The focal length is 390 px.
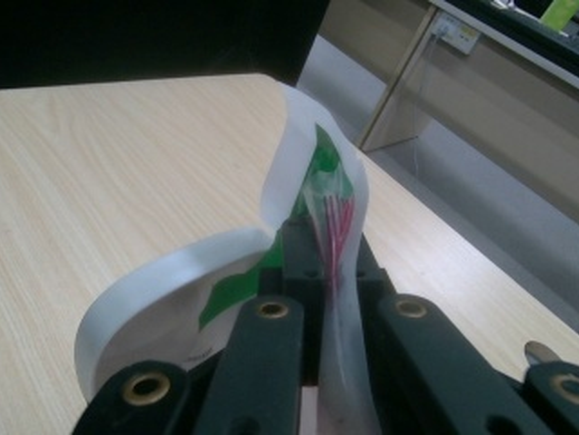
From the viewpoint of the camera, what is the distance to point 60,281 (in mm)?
282

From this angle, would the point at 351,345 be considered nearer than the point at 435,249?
Yes

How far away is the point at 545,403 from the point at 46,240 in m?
0.335

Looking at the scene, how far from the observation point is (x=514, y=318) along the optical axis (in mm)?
432

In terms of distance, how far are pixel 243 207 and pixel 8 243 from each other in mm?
204

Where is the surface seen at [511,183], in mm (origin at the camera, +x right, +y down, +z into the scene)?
(1307, -198, 2342)

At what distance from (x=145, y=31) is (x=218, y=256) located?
907mm

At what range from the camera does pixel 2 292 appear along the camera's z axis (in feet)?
0.862

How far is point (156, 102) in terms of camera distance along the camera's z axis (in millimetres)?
484

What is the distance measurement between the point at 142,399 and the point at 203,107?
496 mm

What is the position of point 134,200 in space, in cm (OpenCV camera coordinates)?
(-14.4, -1.6, 36.2)

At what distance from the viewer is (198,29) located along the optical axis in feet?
3.170

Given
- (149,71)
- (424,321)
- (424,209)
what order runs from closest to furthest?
(424,321), (424,209), (149,71)

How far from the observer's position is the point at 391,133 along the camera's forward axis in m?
2.002

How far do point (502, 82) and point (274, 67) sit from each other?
0.873 meters

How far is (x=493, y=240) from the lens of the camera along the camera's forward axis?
1848 millimetres

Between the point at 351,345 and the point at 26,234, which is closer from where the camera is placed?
the point at 351,345

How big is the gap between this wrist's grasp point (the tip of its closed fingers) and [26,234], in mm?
282

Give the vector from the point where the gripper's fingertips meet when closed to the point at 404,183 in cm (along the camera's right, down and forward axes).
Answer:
(55.1, -16.9, 181.4)

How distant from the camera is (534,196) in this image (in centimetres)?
233.5

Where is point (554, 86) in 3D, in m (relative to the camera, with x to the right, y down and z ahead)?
(0.928, -0.460, 1.389)

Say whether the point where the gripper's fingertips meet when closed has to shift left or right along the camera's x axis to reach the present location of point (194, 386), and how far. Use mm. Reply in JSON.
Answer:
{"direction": "left", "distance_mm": 20}

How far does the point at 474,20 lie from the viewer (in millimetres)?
1315

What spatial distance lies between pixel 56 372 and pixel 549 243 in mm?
2278

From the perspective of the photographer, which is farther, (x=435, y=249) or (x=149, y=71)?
(x=149, y=71)

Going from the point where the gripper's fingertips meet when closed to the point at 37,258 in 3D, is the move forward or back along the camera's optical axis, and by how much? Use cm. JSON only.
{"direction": "forward", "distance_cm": 17.7}

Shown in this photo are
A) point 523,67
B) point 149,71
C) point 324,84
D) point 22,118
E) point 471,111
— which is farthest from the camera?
point 324,84
